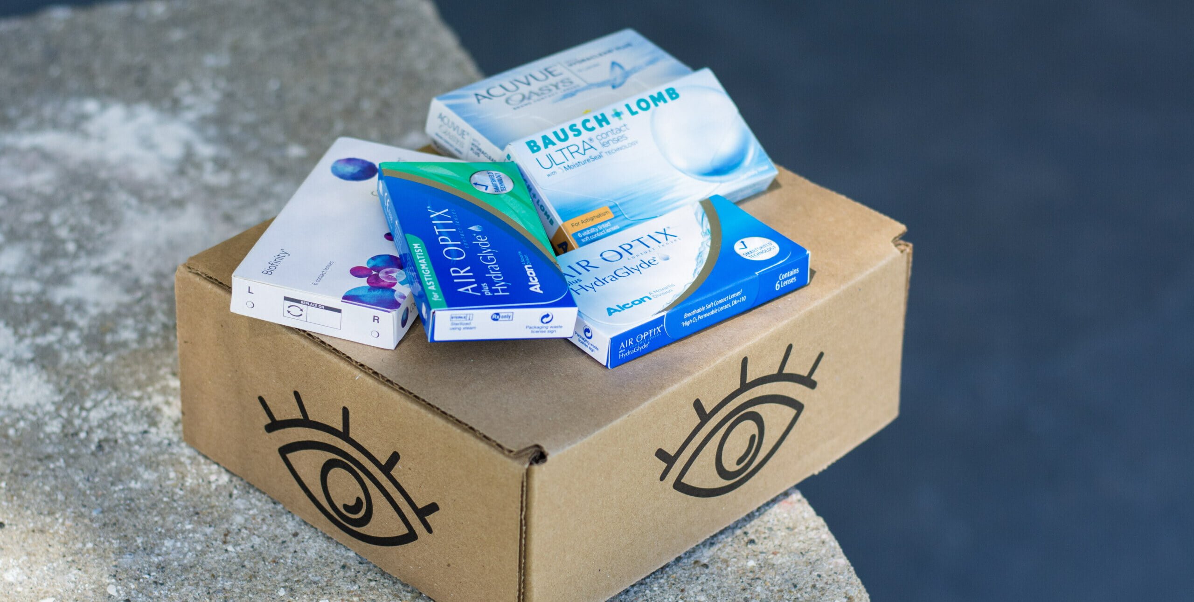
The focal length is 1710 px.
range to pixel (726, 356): 707 mm
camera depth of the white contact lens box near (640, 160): 774 mm
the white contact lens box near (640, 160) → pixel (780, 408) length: 129 mm
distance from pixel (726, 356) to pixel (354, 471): 163 mm
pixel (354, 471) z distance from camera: 718 mm
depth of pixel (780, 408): 753 mm
